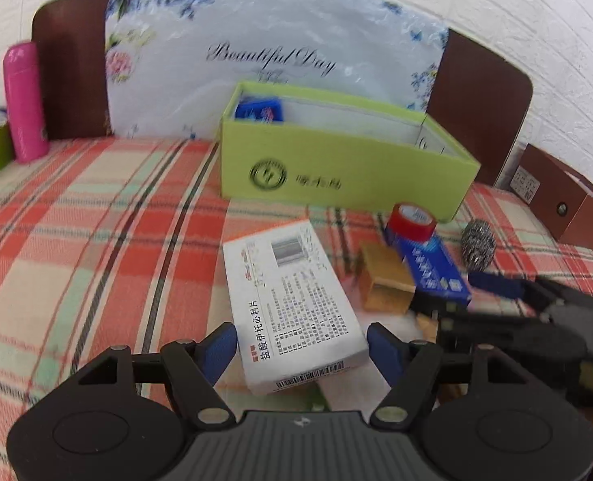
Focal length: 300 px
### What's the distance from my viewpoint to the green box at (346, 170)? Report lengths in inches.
11.4 inches

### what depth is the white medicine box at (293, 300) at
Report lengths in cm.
14.2 centimetres

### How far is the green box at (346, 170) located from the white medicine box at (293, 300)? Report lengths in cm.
18.3 centimetres

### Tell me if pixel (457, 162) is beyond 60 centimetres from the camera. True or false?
False

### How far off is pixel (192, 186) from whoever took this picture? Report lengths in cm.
31.0 centimetres

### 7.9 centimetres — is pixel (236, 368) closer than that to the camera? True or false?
False

